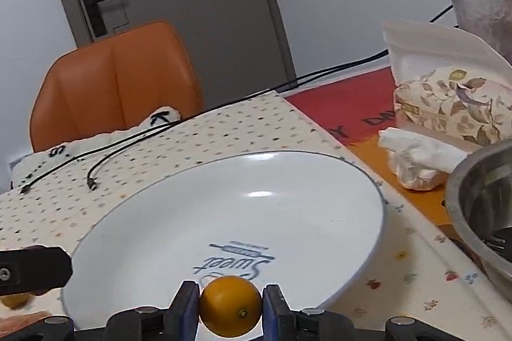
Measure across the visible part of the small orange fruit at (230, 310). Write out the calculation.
True size ~ 2.0 cm
Edge pixels: (230, 275), (230, 337)
Apparent size = 337 - 275 = 62 px
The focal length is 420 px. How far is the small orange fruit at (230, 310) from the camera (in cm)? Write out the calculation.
Depth = focal length * true size / apparent size = 420 * 2.0 / 62 = 13.5 cm
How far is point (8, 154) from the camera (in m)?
1.720
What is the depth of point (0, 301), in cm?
32.2
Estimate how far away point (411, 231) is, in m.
0.250
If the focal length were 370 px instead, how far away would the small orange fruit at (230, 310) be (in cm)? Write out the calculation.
Depth = focal length * true size / apparent size = 370 * 2.0 / 62 = 11.9 cm
